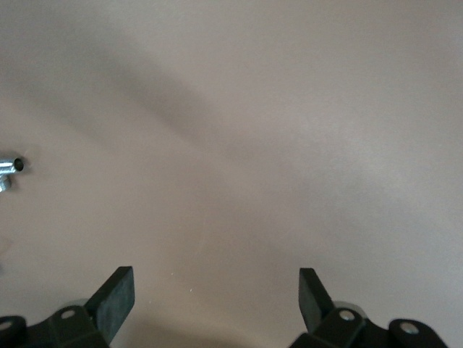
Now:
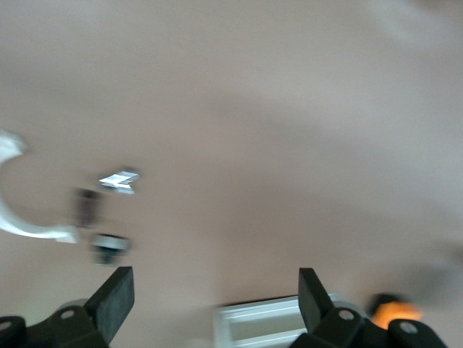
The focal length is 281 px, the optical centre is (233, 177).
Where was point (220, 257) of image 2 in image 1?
hidden
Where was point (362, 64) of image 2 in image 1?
[406, 112]
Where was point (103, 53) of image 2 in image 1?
out of view
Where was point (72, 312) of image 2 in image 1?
on the gripper
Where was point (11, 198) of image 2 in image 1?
out of view
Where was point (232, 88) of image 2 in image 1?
[193, 81]
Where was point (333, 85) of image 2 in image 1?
[352, 129]
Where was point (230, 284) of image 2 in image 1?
out of view
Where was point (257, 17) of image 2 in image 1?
out of view
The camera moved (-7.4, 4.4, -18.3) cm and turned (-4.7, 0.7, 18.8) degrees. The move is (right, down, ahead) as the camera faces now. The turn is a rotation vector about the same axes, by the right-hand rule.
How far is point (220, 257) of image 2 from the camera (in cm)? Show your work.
In image 1: hidden, so can't triangulate
Estimated depth ≈ 58.4 cm
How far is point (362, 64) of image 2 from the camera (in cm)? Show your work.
In image 1: (406, 112)
Lens distortion: small
With the camera's turn undone = (406, 112) rotated by (4.7, -0.7, -18.8) degrees = (372, 35)
Disparity in y = 35 − 64 = -29 px
Pixels from centre = 35 − 177 = -142 px
Depth = (focal length × move down − pixels from centre × move ahead) / disparity = (281 × 4.4 − (-142) × (-18.3)) / (-29) = (1236.4 − 2598.6) / (-29) = -1362.2 / (-29) = 47.0 cm
